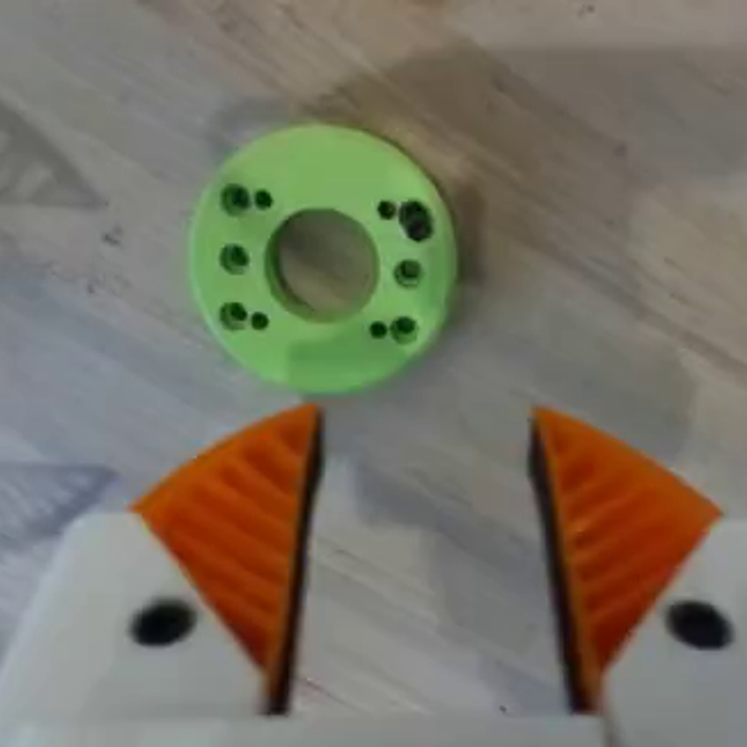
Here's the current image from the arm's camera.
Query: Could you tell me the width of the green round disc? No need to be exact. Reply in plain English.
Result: The green round disc has a width of 9 centimeters.
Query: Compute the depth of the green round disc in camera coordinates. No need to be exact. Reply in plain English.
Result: The green round disc lies at roughly 26 centimeters from the camera.
